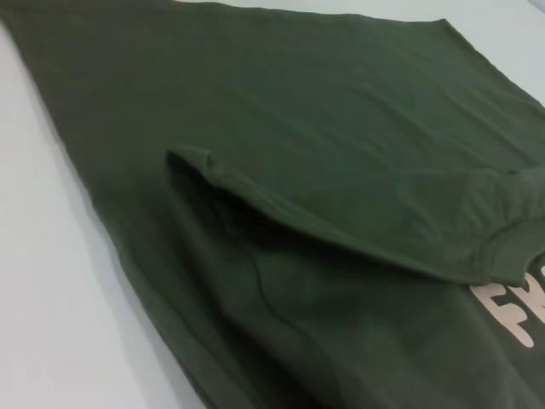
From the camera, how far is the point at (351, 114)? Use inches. 16.1 in, roughly.
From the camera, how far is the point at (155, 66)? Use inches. 14.5 in, roughly.
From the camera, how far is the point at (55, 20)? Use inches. 14.5 in, roughly.
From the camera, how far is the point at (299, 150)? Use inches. 13.9 in, roughly.
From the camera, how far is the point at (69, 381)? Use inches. 8.0 in, roughly.
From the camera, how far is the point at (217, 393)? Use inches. 8.4 in, roughly.
